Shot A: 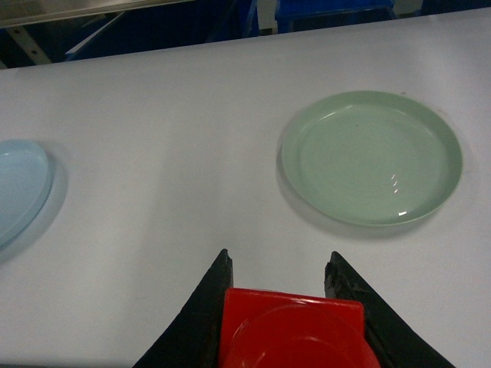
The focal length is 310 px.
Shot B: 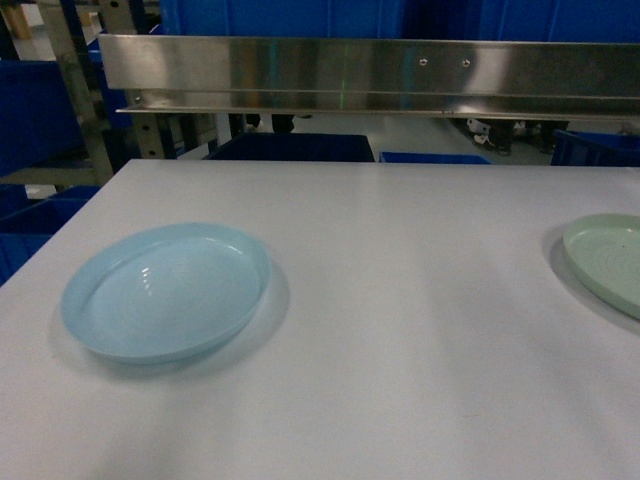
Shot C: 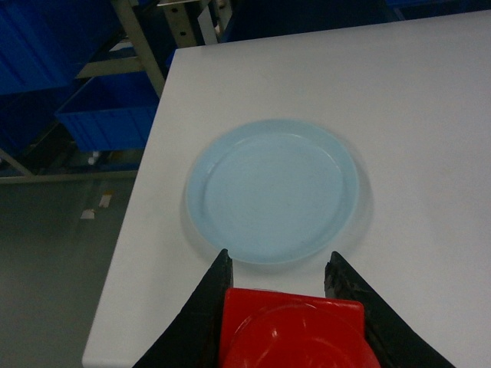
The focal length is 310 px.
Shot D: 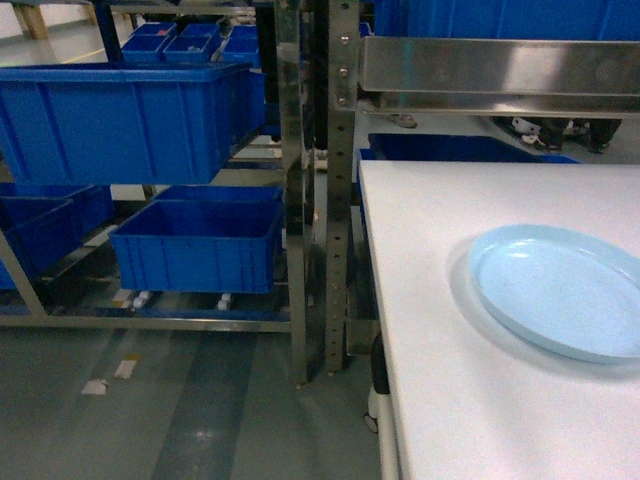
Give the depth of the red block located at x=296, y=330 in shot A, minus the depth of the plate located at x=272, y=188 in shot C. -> -10.8 inches.
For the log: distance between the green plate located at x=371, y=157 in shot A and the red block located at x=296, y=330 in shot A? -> Roughly 12.3 inches.
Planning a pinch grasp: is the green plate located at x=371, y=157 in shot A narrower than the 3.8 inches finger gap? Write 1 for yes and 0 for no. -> 0
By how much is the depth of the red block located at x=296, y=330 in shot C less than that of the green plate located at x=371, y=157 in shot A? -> 11.0 inches.
